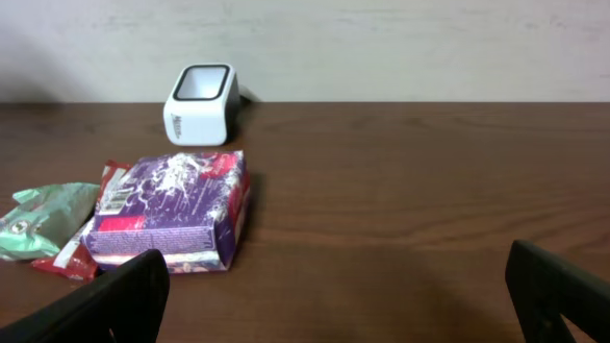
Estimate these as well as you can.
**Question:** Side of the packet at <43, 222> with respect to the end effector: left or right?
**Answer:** left

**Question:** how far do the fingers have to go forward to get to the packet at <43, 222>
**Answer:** about 0.173 meters

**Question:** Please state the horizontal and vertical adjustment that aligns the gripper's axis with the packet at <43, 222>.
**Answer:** 0.257 meters left and 0.109 meters down

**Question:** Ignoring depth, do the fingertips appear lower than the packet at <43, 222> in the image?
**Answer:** yes

